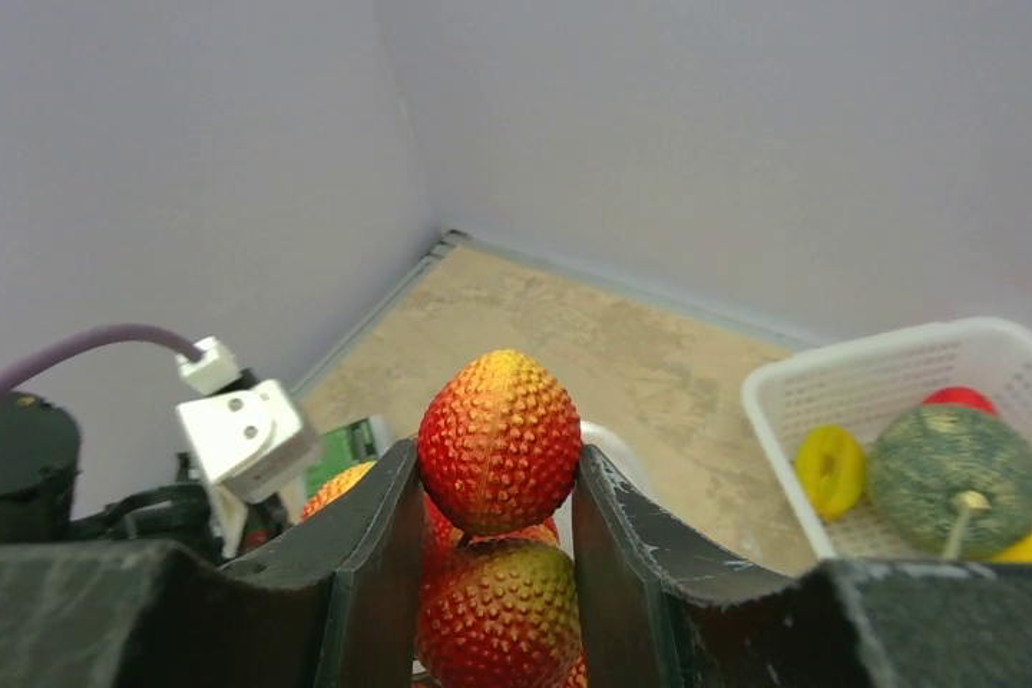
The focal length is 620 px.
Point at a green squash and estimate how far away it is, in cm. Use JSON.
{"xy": [948, 452], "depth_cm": 46.0}
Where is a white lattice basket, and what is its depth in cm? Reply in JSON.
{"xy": [850, 383], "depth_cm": 57.4}
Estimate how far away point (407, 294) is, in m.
0.876
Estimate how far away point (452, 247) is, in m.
0.948
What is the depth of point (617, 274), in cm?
82.8
